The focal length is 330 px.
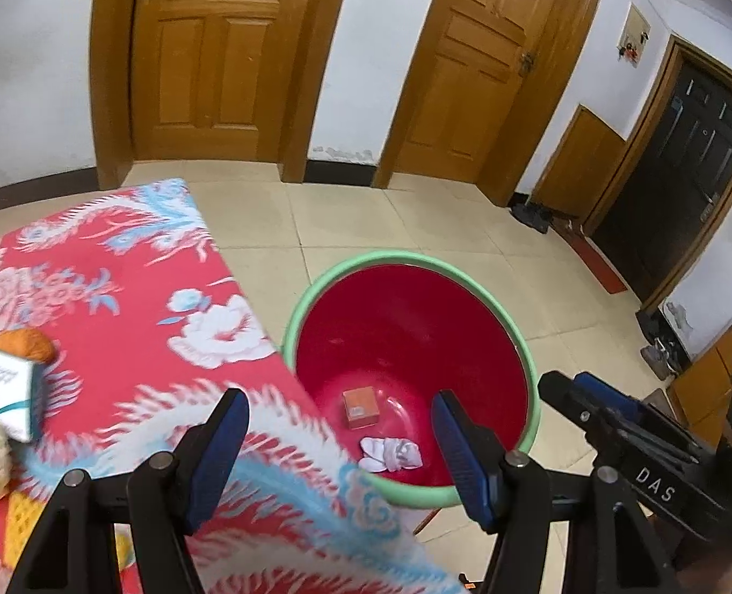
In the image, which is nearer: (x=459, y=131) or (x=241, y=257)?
(x=241, y=257)

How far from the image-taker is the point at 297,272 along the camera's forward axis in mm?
1065

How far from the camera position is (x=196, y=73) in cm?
109.4

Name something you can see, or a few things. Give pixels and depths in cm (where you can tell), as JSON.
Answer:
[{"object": "orange box", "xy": [361, 408], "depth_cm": 43.7}, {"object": "white crumpled cloth", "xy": [390, 454], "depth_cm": 41.8}, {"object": "orange ball", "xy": [28, 345]}, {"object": "red floral cloth", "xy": [122, 329], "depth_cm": 18.4}]

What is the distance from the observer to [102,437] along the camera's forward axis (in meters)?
0.13

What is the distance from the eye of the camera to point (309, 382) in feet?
1.38

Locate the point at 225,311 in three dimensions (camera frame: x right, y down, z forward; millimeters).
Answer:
(-100, 10, 221)

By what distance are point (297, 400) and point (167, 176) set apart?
151.8cm

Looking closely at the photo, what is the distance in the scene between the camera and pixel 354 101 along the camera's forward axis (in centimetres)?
123.7

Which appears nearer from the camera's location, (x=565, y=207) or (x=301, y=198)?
(x=301, y=198)

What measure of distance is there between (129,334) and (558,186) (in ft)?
8.02

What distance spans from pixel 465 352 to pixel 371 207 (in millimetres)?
1188

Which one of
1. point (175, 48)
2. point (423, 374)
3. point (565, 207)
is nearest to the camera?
point (423, 374)

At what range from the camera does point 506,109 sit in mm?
1678

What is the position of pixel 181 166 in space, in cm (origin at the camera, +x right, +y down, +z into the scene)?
(-88.8, -65.2, 134.2)

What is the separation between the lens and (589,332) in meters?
1.33

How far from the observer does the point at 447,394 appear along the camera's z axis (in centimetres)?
10.7

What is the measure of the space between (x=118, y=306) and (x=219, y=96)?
4.824 feet
